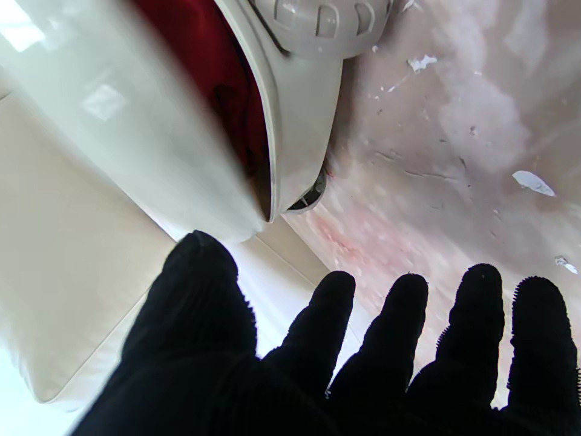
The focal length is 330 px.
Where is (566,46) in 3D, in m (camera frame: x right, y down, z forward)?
(0.085, -0.053, 0.092)

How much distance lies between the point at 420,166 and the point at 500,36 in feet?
0.256

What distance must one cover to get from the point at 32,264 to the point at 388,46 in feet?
1.637

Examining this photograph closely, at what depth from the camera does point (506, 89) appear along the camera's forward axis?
11.5 centimetres

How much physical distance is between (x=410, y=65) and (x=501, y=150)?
0.055 metres

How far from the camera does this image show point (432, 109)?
148 mm

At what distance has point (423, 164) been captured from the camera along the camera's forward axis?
0.174m

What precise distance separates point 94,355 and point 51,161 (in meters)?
0.293

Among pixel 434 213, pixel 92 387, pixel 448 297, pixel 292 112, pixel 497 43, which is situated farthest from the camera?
pixel 92 387

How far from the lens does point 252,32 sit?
0.369 ft

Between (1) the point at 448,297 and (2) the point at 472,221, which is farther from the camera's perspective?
(1) the point at 448,297

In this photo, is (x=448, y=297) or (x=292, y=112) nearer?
(x=292, y=112)

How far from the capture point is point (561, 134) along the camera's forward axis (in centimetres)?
10.7

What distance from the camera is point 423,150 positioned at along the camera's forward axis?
168 millimetres

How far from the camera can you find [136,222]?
0.503 m

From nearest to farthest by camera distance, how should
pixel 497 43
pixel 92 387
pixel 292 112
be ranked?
pixel 497 43, pixel 292 112, pixel 92 387

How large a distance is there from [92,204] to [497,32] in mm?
533

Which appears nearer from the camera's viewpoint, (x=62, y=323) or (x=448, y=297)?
(x=448, y=297)

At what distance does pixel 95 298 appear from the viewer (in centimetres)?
44.5

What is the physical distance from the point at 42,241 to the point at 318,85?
475 mm

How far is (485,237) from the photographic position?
6.56 inches

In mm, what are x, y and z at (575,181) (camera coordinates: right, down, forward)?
(107, -14, 112)

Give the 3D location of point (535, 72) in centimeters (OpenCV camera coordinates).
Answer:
(8.4, -5.0, 10.4)
